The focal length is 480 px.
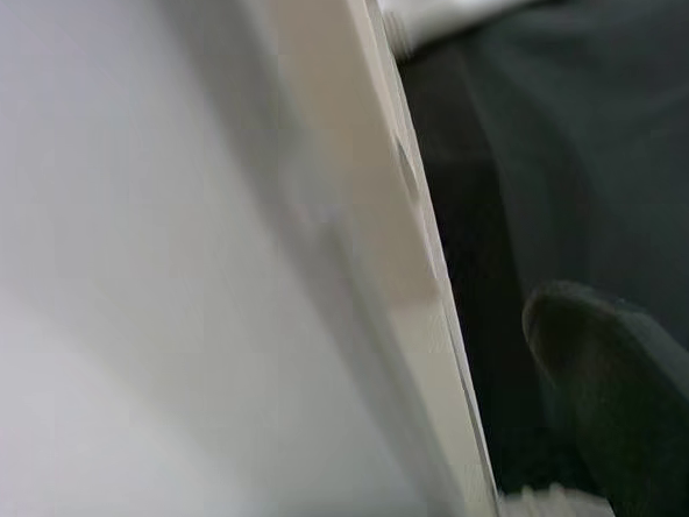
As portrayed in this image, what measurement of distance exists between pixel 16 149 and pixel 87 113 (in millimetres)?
12

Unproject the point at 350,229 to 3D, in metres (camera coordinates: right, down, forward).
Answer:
(0.001, -0.004, 0.069)

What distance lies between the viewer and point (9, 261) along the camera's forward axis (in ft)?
0.245

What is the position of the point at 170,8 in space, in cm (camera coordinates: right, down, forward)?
(-2.3, -3.3, 6.2)

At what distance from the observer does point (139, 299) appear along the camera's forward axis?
0.073m

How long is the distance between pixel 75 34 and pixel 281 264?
0.042m

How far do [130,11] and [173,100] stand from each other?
0.039ft

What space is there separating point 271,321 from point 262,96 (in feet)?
0.119

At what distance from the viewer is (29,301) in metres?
0.076

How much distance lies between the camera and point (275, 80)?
0.063 m

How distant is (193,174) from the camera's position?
7.2 cm

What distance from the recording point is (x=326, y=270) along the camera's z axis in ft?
0.228

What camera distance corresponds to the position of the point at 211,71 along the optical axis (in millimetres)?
65

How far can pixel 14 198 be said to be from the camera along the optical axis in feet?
0.234

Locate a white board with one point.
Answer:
(376, 212)
